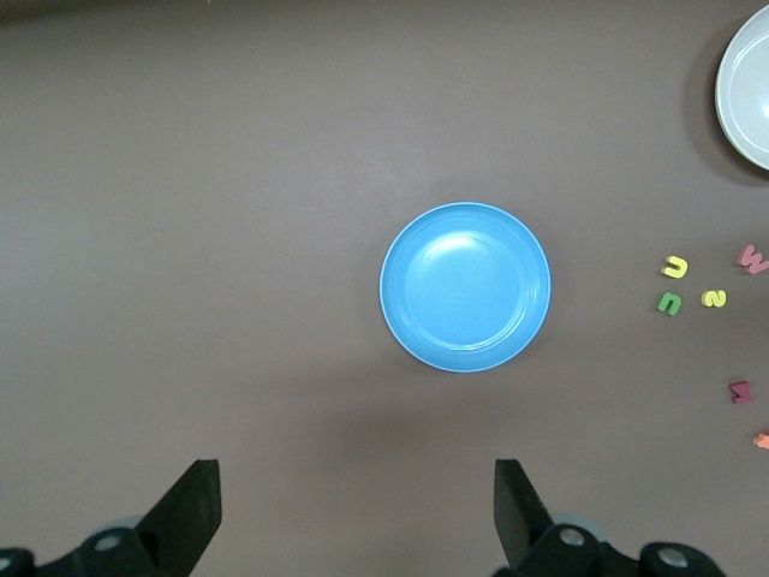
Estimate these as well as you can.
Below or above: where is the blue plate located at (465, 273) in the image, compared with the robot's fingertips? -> above
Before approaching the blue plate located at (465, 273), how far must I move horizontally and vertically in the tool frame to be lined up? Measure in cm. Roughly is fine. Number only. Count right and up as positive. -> (+10, +5)
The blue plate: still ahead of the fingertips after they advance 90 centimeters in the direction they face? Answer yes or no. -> no
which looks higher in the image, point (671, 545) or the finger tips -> the finger tips
